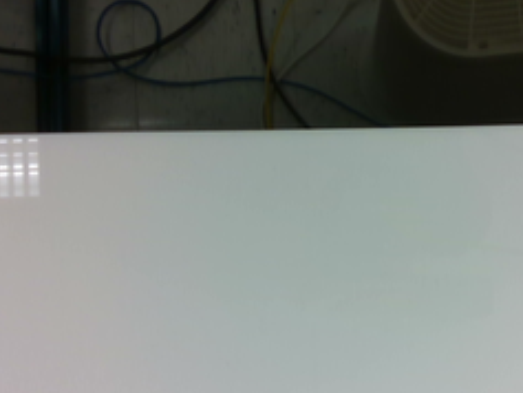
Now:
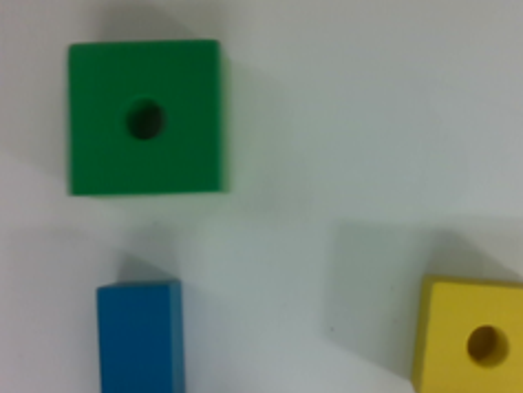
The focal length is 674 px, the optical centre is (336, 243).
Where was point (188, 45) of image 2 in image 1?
out of view
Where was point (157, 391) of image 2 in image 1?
out of view
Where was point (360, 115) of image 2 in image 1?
out of view
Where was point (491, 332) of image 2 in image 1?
out of view
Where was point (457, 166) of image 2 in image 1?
out of view
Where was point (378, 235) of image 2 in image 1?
out of view
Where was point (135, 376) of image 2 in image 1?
out of view
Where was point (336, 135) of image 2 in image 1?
out of view
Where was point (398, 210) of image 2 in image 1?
out of view
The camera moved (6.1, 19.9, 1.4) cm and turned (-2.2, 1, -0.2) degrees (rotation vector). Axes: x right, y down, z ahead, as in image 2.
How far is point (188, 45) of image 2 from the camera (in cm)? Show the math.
In image 1: out of view, so can't triangulate
Depth: about 27.2 cm
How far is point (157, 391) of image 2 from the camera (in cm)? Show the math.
In image 1: out of view, so can't triangulate
Depth: about 28.0 cm
